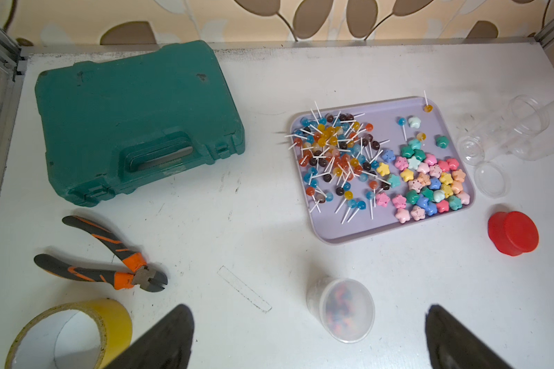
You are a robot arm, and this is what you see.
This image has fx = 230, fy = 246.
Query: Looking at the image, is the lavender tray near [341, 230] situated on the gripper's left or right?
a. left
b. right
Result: b
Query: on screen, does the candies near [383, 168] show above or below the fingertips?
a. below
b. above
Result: b
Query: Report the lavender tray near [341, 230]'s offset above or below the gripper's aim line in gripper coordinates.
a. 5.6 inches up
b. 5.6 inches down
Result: b
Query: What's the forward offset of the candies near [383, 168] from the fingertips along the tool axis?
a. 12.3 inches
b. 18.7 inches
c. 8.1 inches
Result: a
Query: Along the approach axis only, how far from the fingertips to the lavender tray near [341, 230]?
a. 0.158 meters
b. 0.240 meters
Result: b
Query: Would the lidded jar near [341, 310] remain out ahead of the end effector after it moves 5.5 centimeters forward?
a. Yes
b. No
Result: a
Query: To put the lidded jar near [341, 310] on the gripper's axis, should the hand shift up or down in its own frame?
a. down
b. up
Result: a
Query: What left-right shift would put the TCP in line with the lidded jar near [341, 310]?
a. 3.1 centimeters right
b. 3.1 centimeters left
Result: a
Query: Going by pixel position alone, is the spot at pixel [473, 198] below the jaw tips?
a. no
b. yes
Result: a
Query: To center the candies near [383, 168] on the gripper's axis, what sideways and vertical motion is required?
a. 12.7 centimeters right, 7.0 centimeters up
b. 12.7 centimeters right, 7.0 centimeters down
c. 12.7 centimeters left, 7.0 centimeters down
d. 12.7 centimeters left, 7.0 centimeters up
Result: b
